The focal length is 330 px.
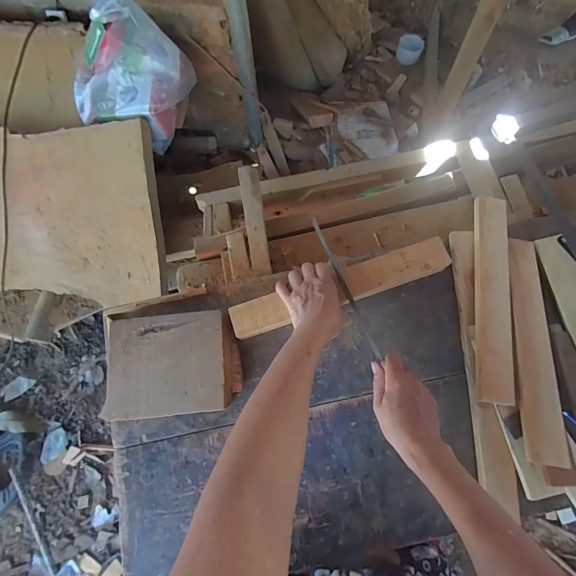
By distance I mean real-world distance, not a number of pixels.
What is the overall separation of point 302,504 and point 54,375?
1.23m

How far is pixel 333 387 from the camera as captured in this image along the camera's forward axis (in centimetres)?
51.1

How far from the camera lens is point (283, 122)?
1411 millimetres

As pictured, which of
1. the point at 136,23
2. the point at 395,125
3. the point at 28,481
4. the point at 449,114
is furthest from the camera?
the point at 395,125

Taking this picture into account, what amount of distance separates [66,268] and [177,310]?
2.262 ft

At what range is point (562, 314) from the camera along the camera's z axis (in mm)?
481

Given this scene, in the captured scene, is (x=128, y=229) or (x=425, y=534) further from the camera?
(x=128, y=229)

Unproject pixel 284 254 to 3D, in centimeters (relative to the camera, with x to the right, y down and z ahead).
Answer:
(-0.6, -6.4, 64.0)

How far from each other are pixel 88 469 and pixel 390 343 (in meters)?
1.21

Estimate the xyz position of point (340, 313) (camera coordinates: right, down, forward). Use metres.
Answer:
(0.073, 0.034, 0.453)

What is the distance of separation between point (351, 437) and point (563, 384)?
30.0cm

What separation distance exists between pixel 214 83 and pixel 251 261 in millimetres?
940

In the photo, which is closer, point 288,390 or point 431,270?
point 288,390

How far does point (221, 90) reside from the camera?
1.22 meters

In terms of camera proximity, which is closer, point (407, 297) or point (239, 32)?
point (407, 297)

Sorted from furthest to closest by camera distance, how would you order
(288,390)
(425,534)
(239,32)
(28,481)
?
(28,481) > (239,32) > (425,534) > (288,390)

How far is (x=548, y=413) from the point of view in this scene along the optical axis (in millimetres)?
433

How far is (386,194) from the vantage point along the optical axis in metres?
0.69

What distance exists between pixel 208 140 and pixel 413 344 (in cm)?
128.1

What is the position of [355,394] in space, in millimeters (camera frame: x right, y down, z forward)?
(104, 162, 507)

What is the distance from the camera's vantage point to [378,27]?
1697 millimetres

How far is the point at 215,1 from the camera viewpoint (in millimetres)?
996

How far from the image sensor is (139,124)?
886mm
